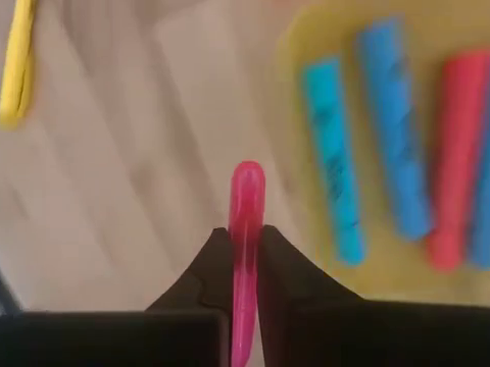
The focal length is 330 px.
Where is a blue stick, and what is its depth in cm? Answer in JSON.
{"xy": [380, 42], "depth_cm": 16.2}
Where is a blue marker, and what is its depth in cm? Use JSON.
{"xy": [324, 90], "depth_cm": 17.1}
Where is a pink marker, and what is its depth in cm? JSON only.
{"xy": [469, 67], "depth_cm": 15.8}
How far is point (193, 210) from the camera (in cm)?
22.5
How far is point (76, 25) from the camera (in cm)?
19.7
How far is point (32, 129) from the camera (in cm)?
22.5
